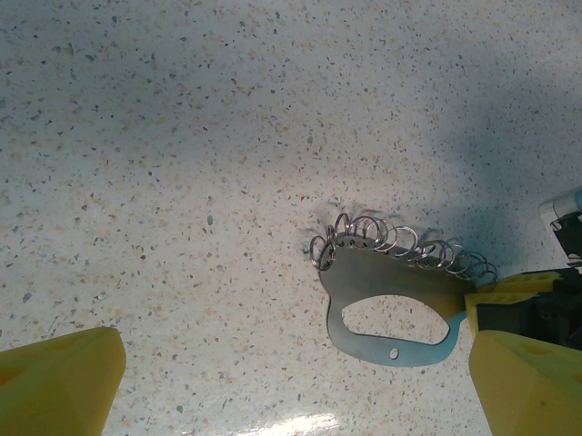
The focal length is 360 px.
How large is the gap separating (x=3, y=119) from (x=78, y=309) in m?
0.10

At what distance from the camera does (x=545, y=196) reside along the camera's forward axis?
34.2cm

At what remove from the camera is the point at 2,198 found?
16.5 centimetres

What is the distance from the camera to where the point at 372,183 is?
0.26m

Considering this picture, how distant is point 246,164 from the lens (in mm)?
217

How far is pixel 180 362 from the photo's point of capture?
0.19 meters

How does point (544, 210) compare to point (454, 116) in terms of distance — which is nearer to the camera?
point (544, 210)

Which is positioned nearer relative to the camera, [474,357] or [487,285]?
[474,357]

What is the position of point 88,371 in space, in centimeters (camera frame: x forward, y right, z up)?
(8.0, -4.6, -3.5)

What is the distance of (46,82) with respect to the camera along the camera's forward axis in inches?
6.88

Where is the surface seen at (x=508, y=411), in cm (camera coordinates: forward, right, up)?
(7.8, 4.9, -4.4)

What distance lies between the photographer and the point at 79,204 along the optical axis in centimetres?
17.8

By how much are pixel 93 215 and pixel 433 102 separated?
0.26 meters

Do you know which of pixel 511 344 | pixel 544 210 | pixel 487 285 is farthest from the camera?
pixel 487 285

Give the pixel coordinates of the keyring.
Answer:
(382, 277)

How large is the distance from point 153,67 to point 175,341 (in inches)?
6.00

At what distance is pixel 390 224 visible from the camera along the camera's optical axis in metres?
0.26

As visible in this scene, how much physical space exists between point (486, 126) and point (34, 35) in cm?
33.2
